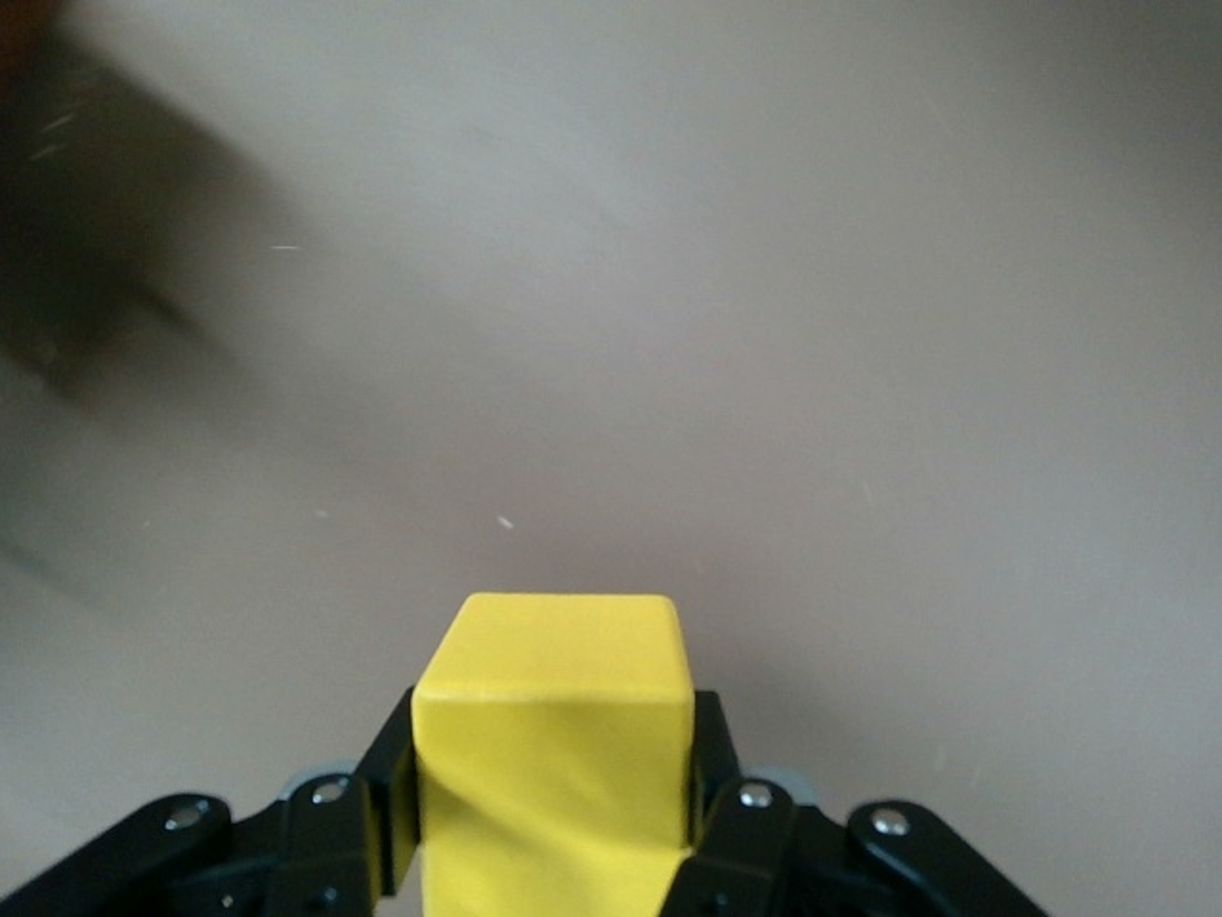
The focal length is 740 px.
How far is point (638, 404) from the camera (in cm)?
39.4
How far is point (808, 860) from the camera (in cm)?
10.4
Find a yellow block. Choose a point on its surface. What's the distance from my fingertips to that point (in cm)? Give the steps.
Where the fingertips would meet: at (567, 730), depth ≈ 16.4 cm
Yellow block: at (554, 698), depth ≈ 13.3 cm
Forward = object depth − fingertip depth = 13.3 − 16.4 = -3.1 cm
Right of the fingertips ≈ 0.0 cm
Down from the fingertips ≈ -1.7 cm
Total distance = √(forward² + right² + down²) = √((-3.1)² + 0.0² + (-1.7)²) = 3.5 cm
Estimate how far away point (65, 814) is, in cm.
43.8
